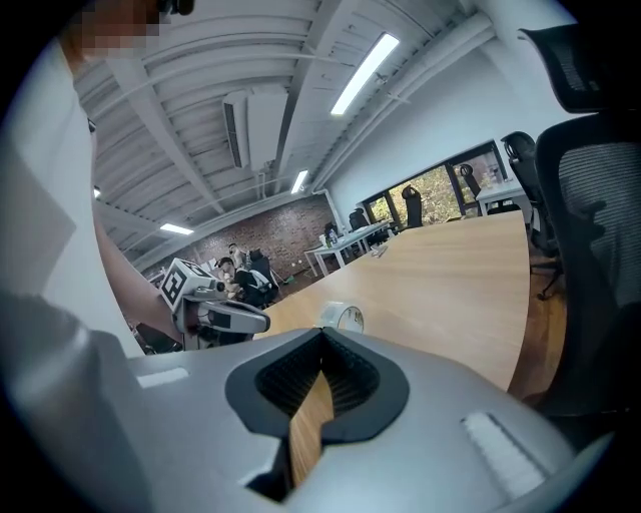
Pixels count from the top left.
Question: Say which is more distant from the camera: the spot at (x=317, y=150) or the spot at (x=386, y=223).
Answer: The spot at (x=317, y=150)

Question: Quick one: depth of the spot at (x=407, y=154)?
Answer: 2.37 meters

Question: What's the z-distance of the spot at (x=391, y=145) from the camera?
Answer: 2.53 meters

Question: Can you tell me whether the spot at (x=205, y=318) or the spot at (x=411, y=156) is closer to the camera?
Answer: The spot at (x=205, y=318)

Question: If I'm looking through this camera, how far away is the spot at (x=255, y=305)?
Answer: 2.07 meters

